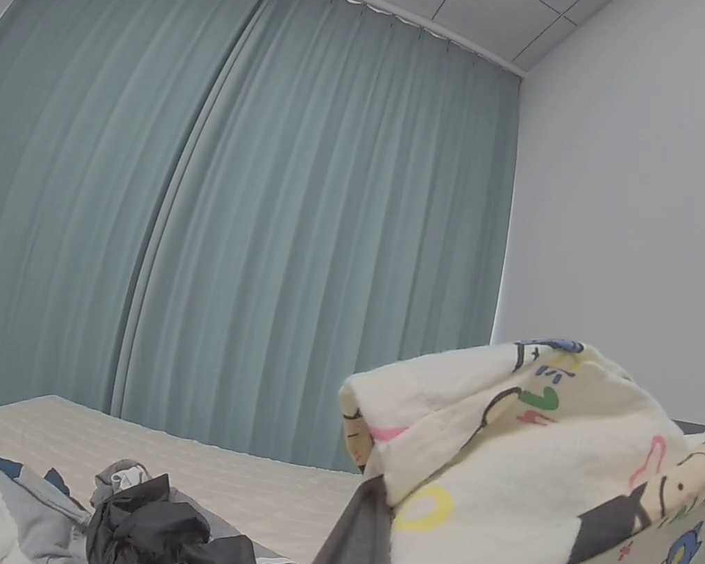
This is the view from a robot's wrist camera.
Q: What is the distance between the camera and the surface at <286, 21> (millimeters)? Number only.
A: 1785
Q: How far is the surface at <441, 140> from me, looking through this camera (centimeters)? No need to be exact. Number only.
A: 192
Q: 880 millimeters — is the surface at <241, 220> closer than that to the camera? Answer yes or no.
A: No.
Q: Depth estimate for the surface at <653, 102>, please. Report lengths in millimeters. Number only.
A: 1051
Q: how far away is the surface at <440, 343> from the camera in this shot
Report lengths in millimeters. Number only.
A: 1772
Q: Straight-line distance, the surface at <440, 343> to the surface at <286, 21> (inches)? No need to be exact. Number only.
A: 78
